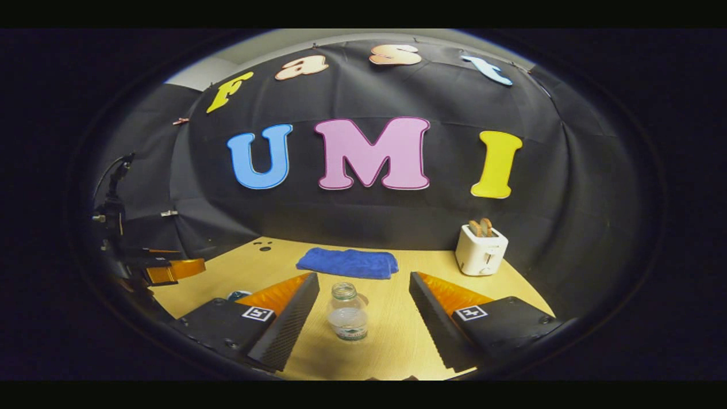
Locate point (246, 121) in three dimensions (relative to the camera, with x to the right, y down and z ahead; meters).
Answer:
(-0.476, -0.408, 0.608)

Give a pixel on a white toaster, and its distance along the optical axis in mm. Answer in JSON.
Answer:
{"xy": [481, 249], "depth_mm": 463}

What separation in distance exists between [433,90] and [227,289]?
1.004 m

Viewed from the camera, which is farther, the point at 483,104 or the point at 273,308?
the point at 483,104

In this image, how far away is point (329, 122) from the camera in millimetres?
603

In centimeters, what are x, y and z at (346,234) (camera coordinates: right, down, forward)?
(-6.8, 13.6, 74.5)

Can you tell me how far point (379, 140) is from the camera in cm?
60.3

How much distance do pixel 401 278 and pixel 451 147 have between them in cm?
51.7

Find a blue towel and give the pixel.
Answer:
[347, 263]

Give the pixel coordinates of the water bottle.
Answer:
[347,313]

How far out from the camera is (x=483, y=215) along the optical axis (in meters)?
0.618

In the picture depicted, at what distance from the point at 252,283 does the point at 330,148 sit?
58.4 centimetres

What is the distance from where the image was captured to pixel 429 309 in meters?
0.093

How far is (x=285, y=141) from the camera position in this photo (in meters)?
0.643

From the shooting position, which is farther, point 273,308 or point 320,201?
point 320,201

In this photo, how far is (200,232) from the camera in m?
0.652

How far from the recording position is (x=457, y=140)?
0.559 meters

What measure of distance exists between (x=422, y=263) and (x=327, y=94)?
2.513 feet

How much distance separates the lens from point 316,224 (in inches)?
29.56
